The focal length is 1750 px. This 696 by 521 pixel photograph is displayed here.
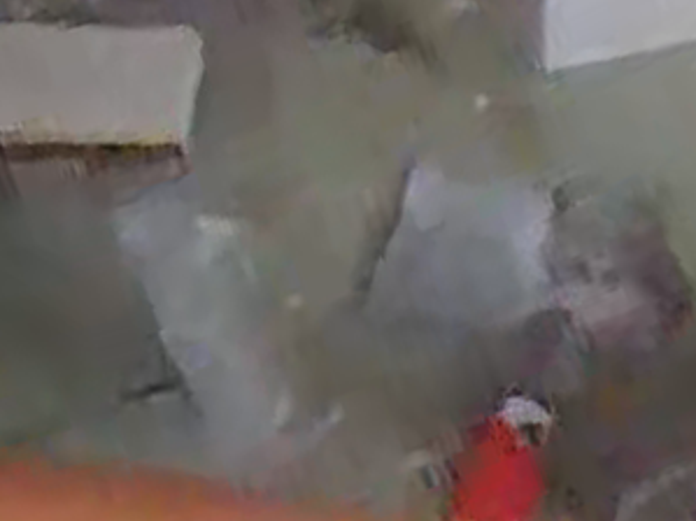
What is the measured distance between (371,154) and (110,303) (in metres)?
0.143

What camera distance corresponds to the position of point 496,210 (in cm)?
80.6

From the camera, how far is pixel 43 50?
0.834 m

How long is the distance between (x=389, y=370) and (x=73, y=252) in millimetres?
163

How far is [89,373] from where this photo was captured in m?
0.808

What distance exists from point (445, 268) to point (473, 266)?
13mm

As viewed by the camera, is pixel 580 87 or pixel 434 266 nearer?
pixel 434 266

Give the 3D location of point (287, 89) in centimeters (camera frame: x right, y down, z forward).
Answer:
(-3.0, -8.6, 88.7)

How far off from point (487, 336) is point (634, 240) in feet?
0.262

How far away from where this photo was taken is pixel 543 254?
2.580 ft

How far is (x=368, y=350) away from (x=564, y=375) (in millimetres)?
90

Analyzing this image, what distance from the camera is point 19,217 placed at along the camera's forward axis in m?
0.831

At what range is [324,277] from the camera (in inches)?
31.73

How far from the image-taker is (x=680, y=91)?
35.19 inches

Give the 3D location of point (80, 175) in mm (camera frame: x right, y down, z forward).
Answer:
(-126, -40, 829)

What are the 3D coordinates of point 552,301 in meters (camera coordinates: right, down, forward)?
(0.090, 0.018, 0.771)

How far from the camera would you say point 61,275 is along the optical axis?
82.6 centimetres

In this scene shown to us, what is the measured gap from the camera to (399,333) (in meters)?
0.787

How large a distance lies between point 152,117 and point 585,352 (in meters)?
0.229
